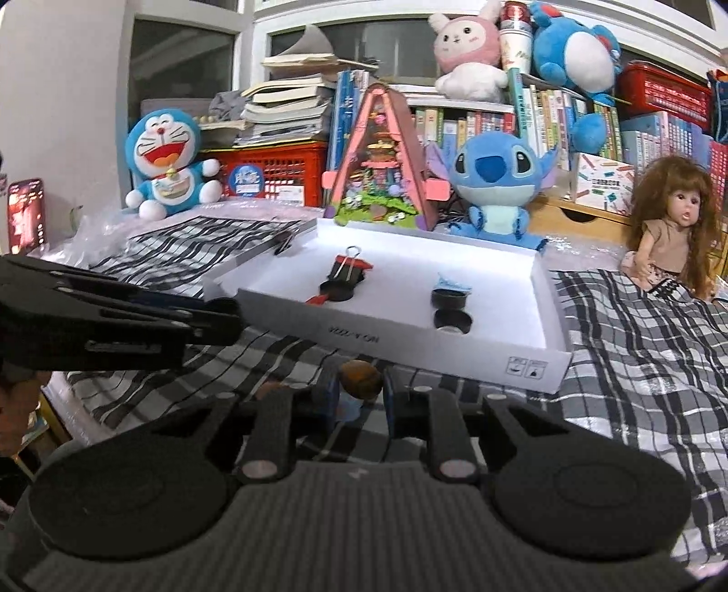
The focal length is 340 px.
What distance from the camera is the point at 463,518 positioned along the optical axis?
0.043 m

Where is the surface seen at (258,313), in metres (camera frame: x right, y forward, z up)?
(-0.081, 0.260, -0.019)

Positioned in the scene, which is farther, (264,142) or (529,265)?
(264,142)

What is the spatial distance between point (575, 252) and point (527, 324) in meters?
0.314

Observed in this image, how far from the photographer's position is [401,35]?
0.725m

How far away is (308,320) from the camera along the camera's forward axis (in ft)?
0.802

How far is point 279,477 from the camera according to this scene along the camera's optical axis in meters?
0.054

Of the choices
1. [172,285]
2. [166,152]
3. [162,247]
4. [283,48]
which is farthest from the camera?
[283,48]

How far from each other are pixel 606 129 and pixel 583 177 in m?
0.111

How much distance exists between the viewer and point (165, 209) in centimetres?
63.2

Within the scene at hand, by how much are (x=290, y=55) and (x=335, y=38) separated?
1.082 ft

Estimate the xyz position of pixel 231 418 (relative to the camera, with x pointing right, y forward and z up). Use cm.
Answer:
(-3.2, 7.6, -3.2)

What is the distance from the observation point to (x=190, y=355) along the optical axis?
229 mm

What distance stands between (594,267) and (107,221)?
2.976 feet

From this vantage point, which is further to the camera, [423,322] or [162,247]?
[162,247]

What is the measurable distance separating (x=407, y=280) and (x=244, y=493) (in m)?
0.315

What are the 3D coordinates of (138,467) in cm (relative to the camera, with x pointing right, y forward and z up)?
(-4.2, 4.8, -3.4)

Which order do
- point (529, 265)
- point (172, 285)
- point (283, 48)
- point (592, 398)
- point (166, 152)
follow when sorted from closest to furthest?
1. point (592, 398)
2. point (172, 285)
3. point (529, 265)
4. point (166, 152)
5. point (283, 48)

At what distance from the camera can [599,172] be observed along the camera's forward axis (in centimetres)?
46.8

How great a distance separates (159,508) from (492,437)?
0.246 feet

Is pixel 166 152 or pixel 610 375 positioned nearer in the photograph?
pixel 610 375

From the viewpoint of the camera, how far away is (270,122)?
623 millimetres

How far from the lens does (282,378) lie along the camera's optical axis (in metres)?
0.215
